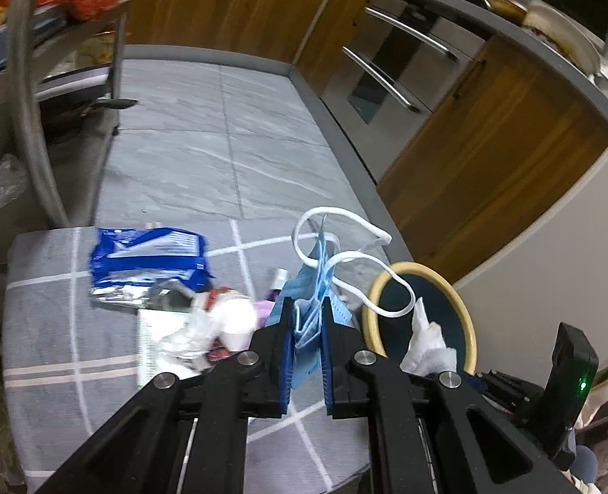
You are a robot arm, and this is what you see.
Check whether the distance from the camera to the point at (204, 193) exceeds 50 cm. Yes
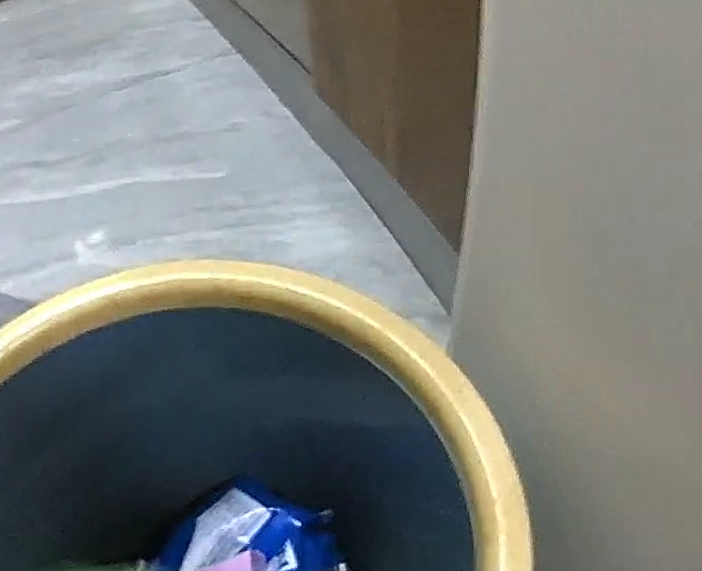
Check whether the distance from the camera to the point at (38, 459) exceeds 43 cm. No
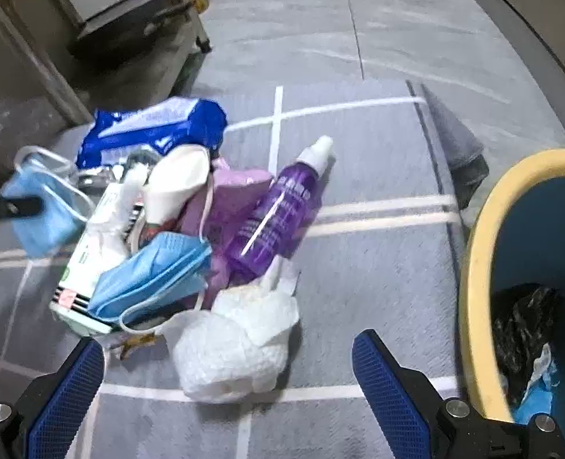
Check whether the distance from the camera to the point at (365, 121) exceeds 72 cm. No
